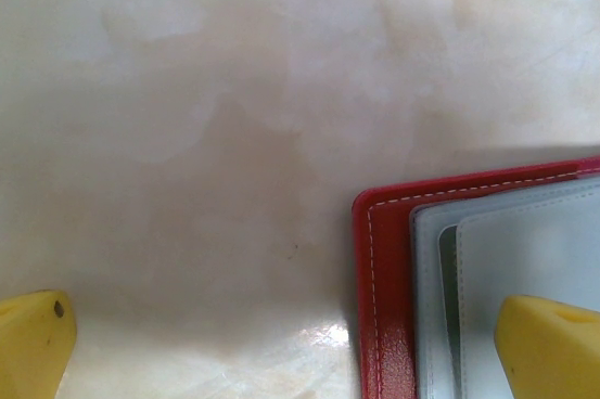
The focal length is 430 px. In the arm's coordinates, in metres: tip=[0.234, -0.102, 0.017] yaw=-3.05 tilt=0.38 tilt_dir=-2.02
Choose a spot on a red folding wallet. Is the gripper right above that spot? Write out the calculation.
Red folding wallet: pixel (381, 209)
Spot straight below the gripper: (278, 297)
Gap right in the picture ≈ 0.022 m
Gap up in the picture ≈ 0.022 m
Picture right, in the arm's axes = (cos(yaw), sin(yaw)) = (cos(-3.05), sin(-3.05)) = (-0.996, -0.091)
Picture up, in the arm's axes = (-sin(yaw), cos(yaw)) = (0.091, -0.996)
Move = gap right × picture right + gap up × picture up = 0.022 × (-0.996, -0.091) + 0.022 × (0.091, -0.996) = (-0.020, -0.024) m
New position = tip + move = (0.234, -0.102) + (-0.020, -0.024) = (0.214, -0.126) m
Distance to move = √((-0.020)² + (-0.024)²) = 0.031 m
Lined up (within 0.02 m)? 0.031 ≥ 0.02, so no
